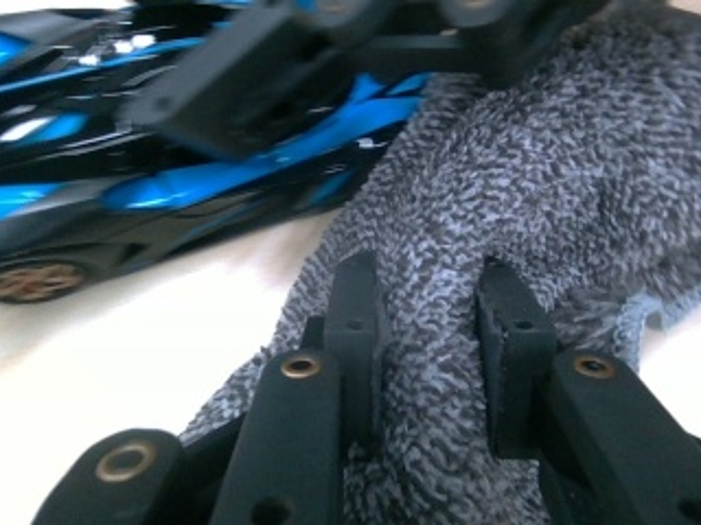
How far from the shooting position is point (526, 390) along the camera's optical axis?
0.070 m

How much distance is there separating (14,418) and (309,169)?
8.9cm

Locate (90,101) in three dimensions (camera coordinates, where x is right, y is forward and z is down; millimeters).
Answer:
(-57, 107, -35)

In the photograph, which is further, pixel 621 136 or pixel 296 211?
pixel 296 211

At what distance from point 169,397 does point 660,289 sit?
4.39 inches

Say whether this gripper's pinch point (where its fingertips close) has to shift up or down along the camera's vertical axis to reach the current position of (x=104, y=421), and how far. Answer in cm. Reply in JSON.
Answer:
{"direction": "down", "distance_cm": 2.9}

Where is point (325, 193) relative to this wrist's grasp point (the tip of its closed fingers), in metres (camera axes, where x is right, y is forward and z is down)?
(-0.022, 0.012, -0.026)

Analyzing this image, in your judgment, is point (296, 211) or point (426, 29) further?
point (296, 211)

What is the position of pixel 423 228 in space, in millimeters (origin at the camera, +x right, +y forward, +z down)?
(14, 89, -6)

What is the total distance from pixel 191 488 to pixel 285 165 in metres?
0.073

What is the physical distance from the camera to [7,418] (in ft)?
0.368

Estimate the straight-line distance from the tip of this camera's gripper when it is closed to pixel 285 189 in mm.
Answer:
41

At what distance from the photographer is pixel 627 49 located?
88mm

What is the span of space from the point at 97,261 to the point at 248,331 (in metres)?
0.039

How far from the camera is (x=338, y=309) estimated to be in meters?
0.078

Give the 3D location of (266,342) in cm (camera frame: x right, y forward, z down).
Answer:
(-2.1, 12.1, 2.0)

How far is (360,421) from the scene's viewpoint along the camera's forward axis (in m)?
0.074

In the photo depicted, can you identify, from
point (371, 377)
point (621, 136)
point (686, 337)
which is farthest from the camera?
point (686, 337)

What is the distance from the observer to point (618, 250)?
0.295ft

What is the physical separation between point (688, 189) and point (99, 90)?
12.3cm

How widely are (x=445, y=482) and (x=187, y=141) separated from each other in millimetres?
76

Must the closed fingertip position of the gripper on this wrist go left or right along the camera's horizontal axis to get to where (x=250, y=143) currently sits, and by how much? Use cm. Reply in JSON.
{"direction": "left", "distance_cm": 3.6}

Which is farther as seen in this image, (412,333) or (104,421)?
(104,421)

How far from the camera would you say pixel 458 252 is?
87 millimetres

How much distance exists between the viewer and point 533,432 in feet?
0.233

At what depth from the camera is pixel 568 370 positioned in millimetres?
65

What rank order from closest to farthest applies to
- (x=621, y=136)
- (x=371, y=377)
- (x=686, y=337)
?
(x=371, y=377)
(x=621, y=136)
(x=686, y=337)
